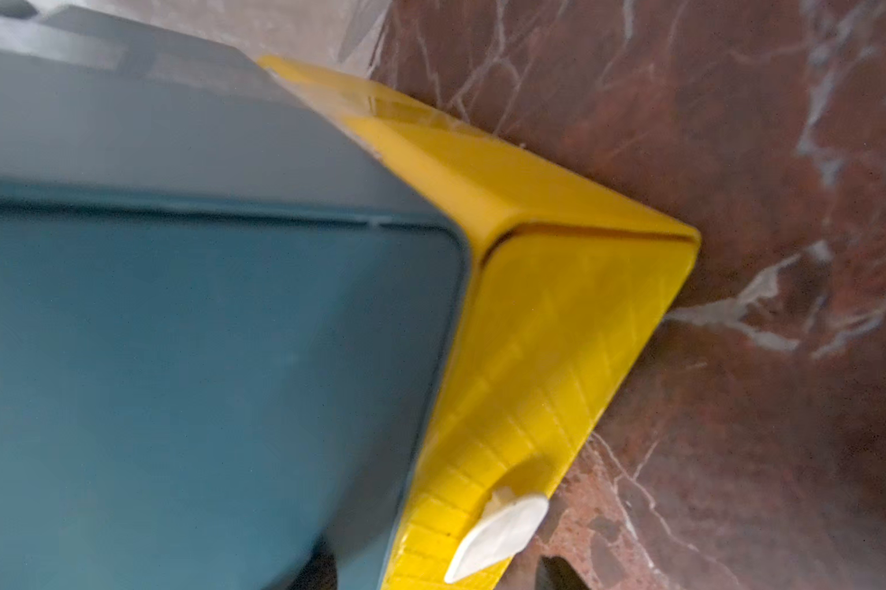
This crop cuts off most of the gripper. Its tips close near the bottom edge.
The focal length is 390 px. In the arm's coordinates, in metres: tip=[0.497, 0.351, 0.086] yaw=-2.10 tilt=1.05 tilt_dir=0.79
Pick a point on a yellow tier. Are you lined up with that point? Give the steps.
Yellow tier: at (542, 359)
Going straight down, the gripper lands at: (625, 481)
Error right in the picture ≈ 0.005 m (measured parallel to the ground, though from here the point appears left of the landing spot)
Error up in the picture ≈ 0.047 m
Picture right, in the arm's axes = (cos(yaw), sin(yaw)) = (cos(-2.10), sin(-2.10)) = (-0.505, -0.863)
Picture up, in the arm's axes = (-sin(yaw), cos(yaw)) = (0.863, -0.505)
Move = error right · picture right + error up · picture up = 0.005 · (-0.505, -0.863) + 0.047 · (0.863, -0.505) = (0.038, -0.028) m
New position = tip + move = (0.497, 0.351) + (0.038, -0.028) = (0.535, 0.323) m
Length of the move = √(0.038² + (-0.028)²) = 0.047 m
Lined up (within 0.02 m)? 0.047 ≥ 0.02, so no
